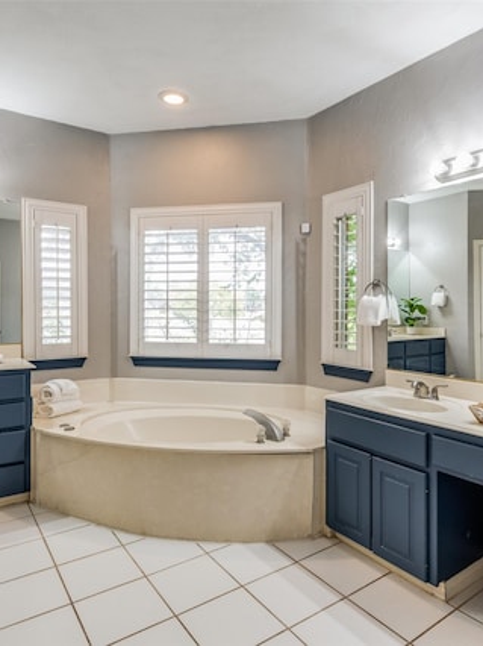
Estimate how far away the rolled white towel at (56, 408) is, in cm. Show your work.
Opposite edges: (35, 411), (83, 406)
Real span ≈ 34.2 cm
Span in pixels = √((83 - 35)² + (411 - 406)²) = 48 px
Focal length ≈ 430 px
Depth = focal length × real span / span in pixels = 430 × 34.2 / 48 = 306.4 cm
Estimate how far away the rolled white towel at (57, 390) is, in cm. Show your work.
Opposite edges: (39, 394), (79, 389)
Real span ≈ 29.5 cm
Span in pixels = √((79 - 39)² + (394 - 389)²) = 40 px
Depth = focal length × real span / span in pixels = 430 × 29.5 / 40 = 317.1 cm
